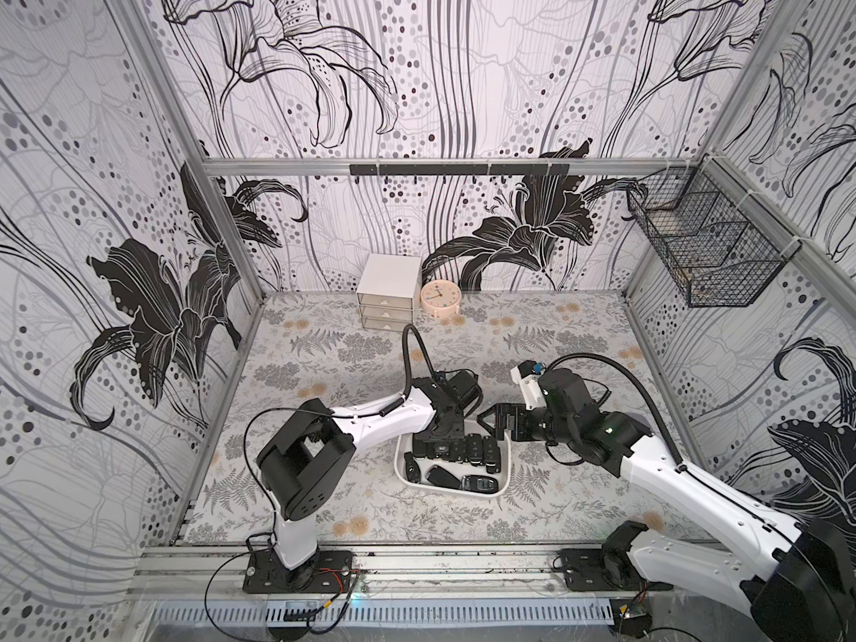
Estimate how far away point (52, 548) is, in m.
0.60
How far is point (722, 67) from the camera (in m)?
0.79
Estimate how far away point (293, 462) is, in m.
0.50
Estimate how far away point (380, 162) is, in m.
0.93
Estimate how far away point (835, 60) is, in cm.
64.9
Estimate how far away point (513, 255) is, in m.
1.17
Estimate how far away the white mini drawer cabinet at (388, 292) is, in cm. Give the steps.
Physical size ≈ 22.8 cm
Edge pixels: (381, 331), (394, 254)
Size in the image = √((394 − 381)² + (331 − 254)²) = 78 px
Focal length ≈ 390 px
Depth = focal length × physical size / size in the image = 390 × 22.8 / 78 = 114.0 cm
